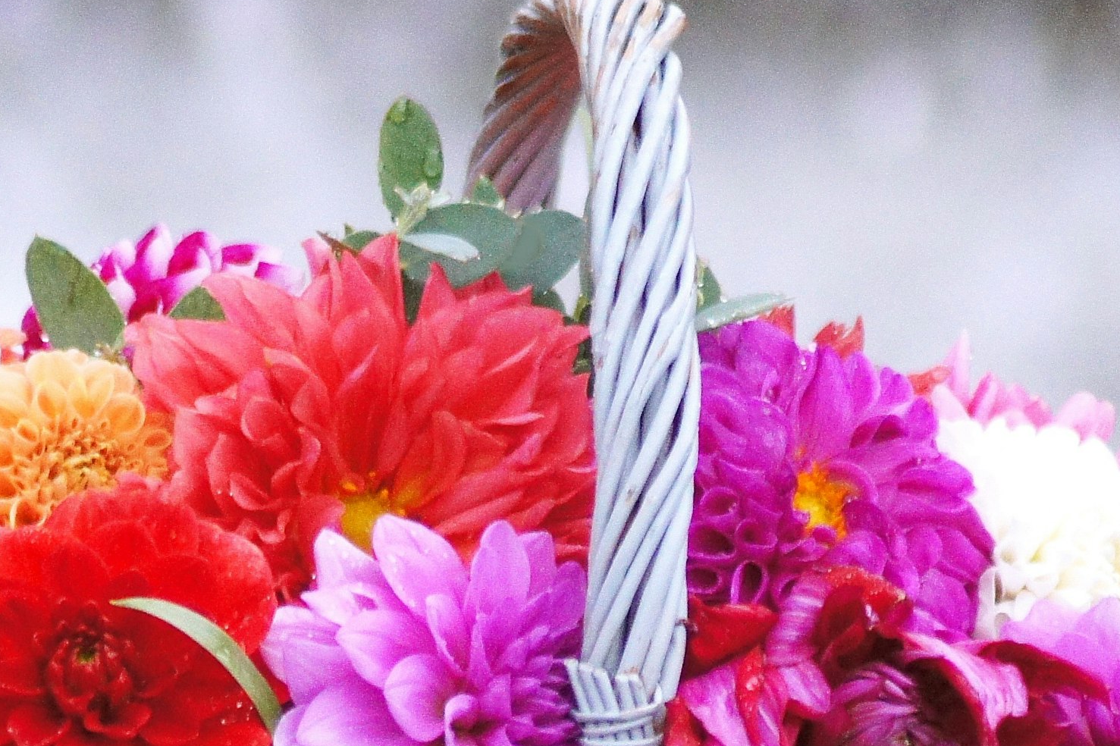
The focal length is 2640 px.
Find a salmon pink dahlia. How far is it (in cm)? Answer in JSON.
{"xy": [372, 413], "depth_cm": 66.2}
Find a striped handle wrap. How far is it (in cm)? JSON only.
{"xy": [625, 346], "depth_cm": 61.6}
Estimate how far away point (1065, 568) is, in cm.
67.6
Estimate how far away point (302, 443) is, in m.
0.66
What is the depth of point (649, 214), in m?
0.63
